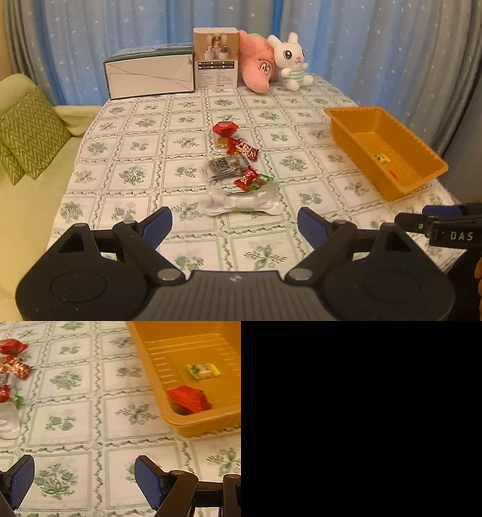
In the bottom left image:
Check if the red pack located at (189, 398) is closer to camera than the point at (26, 507). Write 1 for yes and 0 for no. Answer: 0
Of the yellow candy located at (203, 370) and the point at (175, 466), which has the smaller depth? Answer in a sentence. Answer: Looking at the yellow candy located at (203, 370) and the point at (175, 466), what sits nearer the lens is the point at (175, 466).
How much distance separates the camera from the point at (215, 342) in cm? Answer in a sentence. Answer: The scene depth at the point at (215, 342) is 43.9 cm.
Distance from camera: which is greater, the point at (112, 475) or the point at (34, 369)? Answer in a sentence. Answer: Of the point at (112, 475) and the point at (34, 369), the one sitting further away is the point at (34, 369).
How much distance separates the camera from the point at (168, 387) in cm? Answer in a sentence. Answer: Relative to the camera, the point at (168, 387) sits at a depth of 37.0 cm.
For the log: distance between the red pack located at (189, 398) and the point at (112, 475) in cm? Answer in a sentence. Answer: The red pack located at (189, 398) and the point at (112, 475) sit about 12.7 cm from each other.
the depth at the point at (10, 340) in cm? Answer in a sentence. Answer: The point at (10, 340) appears at a camera distance of 43.5 cm.
